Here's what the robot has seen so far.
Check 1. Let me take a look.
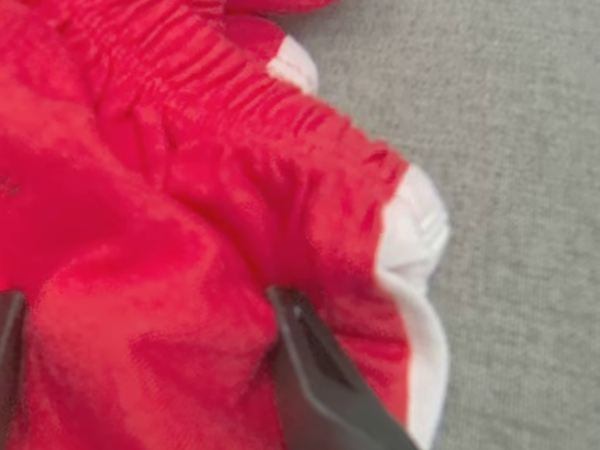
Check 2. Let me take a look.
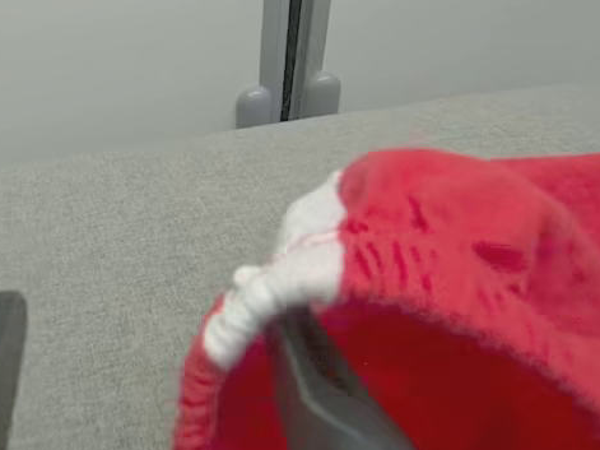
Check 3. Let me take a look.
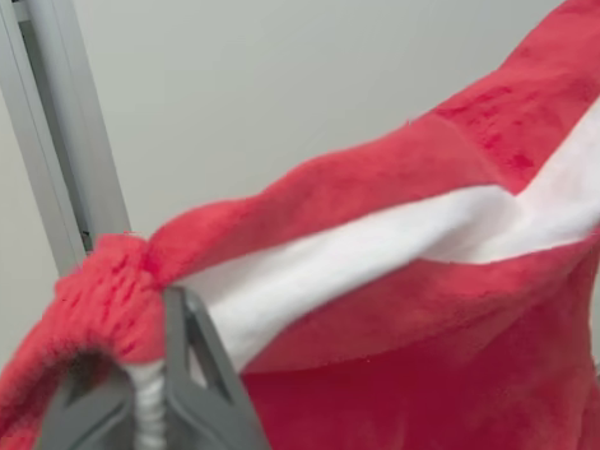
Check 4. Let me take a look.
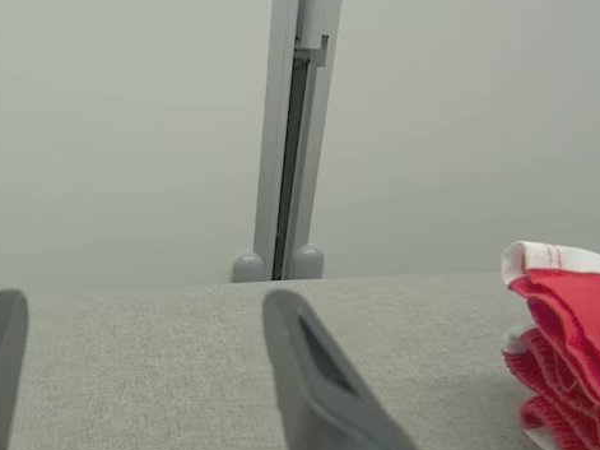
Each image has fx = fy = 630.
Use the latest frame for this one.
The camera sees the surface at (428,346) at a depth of 39cm.
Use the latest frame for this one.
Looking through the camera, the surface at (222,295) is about 44cm away.
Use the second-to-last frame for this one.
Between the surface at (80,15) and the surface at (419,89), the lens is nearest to the surface at (80,15).
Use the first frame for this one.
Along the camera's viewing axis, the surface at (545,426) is 10cm out.
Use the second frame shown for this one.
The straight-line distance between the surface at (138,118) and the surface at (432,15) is 34cm.
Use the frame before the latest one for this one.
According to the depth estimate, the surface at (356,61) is 71cm from the camera.
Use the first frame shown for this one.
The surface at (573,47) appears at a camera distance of 16cm.
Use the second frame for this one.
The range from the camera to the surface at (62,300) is 22cm.
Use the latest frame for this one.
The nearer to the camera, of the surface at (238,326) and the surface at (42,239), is the surface at (238,326).
